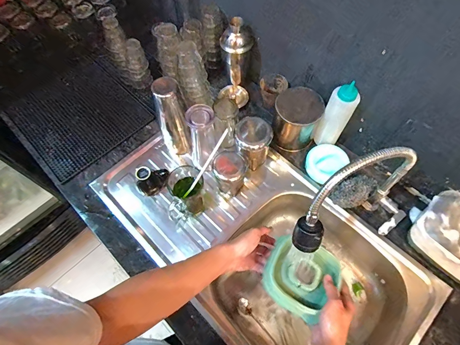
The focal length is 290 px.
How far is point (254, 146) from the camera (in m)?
0.662
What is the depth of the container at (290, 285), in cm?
54.8
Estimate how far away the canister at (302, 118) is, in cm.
73.4
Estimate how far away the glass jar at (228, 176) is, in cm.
68.3
